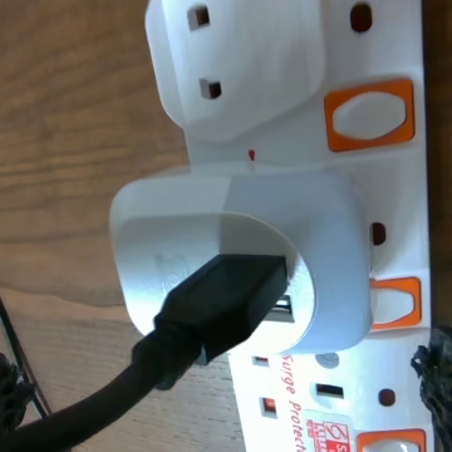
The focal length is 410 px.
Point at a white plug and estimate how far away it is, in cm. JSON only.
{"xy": [237, 50], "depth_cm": 10.6}
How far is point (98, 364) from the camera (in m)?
0.22
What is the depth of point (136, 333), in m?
0.20
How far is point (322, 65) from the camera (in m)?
0.10
